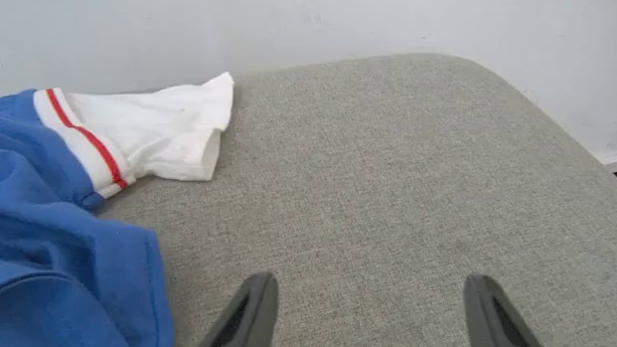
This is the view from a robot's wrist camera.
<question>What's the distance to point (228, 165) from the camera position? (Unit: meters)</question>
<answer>about 0.295 m</answer>
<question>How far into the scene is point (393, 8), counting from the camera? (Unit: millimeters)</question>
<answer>about 512 mm</answer>
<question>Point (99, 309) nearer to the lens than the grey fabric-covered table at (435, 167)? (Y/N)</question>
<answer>Y</answer>
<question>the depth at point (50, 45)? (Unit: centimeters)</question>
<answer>about 47.9 cm</answer>
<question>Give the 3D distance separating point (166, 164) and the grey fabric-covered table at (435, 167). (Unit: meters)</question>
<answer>about 0.153 m</answer>
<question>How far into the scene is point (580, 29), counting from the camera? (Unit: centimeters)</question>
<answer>about 56.5 cm</answer>
